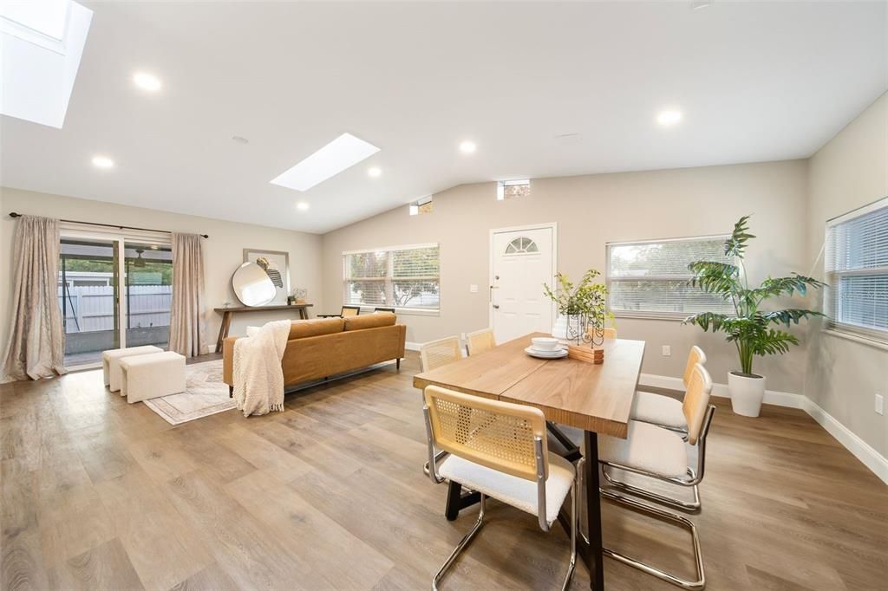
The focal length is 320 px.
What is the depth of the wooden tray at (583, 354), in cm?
187.6
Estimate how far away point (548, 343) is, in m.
1.96
